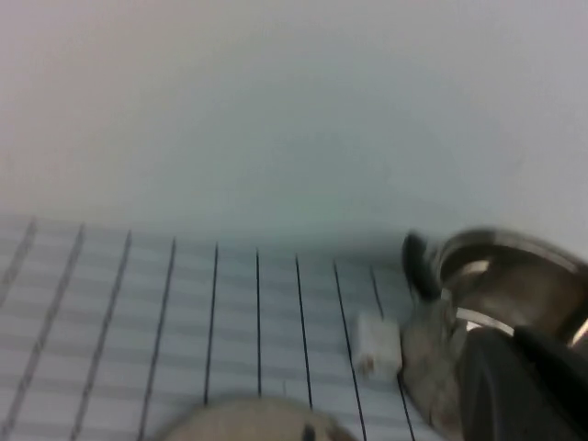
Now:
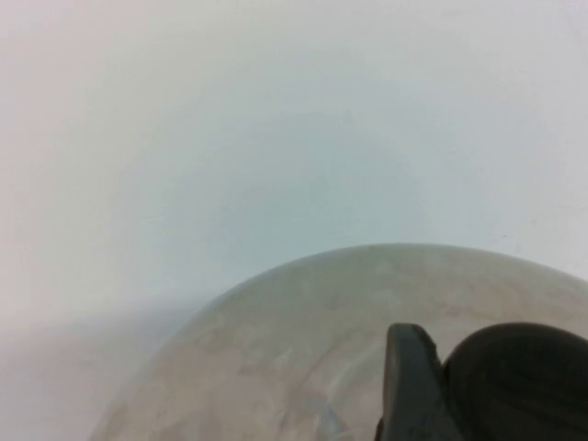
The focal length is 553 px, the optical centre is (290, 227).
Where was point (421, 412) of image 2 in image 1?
on the gripper
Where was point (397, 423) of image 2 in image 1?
on the gripper
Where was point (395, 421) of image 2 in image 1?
on the gripper
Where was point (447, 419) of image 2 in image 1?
on the gripper
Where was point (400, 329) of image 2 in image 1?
on the gripper
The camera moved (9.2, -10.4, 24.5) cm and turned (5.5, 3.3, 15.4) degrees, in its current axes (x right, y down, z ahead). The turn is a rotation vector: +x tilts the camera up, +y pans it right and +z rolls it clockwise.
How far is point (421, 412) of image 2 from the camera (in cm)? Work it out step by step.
Match in image 1: it moves with the camera, so can't triangulate
Depth ≈ 7.9 cm
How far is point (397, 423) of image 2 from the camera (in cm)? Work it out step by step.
Match in image 1: it moves with the camera, so can't triangulate
Depth ≈ 7.7 cm
